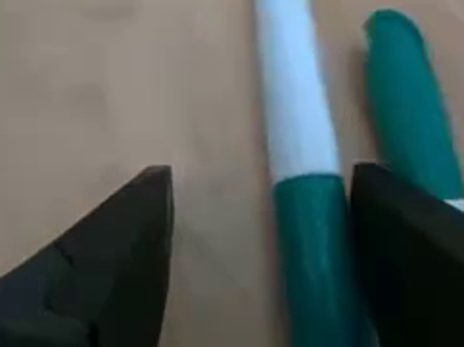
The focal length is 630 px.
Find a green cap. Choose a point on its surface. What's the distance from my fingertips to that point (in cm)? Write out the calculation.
Where the fingertips would meet: at (256, 190), depth: about 10.9 cm
Green cap: at (323, 282), depth: about 9.8 cm
Forward = object depth - fingertip depth = 9.8 - 10.9 = -1.1 cm
Right of the fingertips: about 0.9 cm
Down from the fingertips: about 1.3 cm
Total distance = sqrt(forward^2 + right^2 + down^2) = sqrt((-1.1)^2 + 0.9^2 + 1.3^2) = 1.9 cm
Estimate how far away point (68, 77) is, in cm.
11.9
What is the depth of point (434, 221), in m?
0.080
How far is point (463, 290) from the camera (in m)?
0.068
